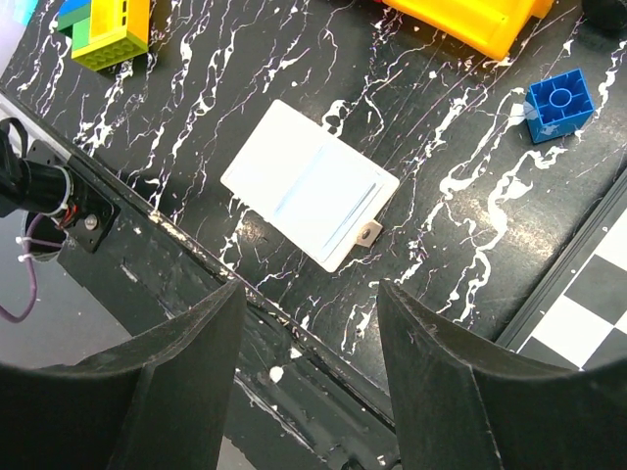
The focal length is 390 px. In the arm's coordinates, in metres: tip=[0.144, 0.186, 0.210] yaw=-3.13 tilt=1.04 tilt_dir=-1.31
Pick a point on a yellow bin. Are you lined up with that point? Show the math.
Yellow bin: pixel (488, 24)
Going straight down, the gripper lands at: (402, 289)
Offset right in the picture ~ 0.078 m
Offset up in the picture ~ 0.194 m
Picture right, in the arm's axes = (cos(yaw), sin(yaw)) = (cos(-3.13), sin(-3.13)) = (-1.000, -0.012)
Picture up, in the arm's axes = (-sin(yaw), cos(yaw)) = (0.012, -1.000)
Move = offset right * picture right + offset up * picture up = 0.078 * (-1.000, -0.012) + 0.194 * (0.012, -1.000) = (-0.076, -0.195) m
New position = tip + move = (0.144, 0.186) + (-0.076, -0.195) = (0.068, -0.009) m
Distance to move = sqrt((-0.076)**2 + (-0.195)**2) = 0.209 m
Lined up (within 0.02 m)? 0.209 >= 0.02, so no
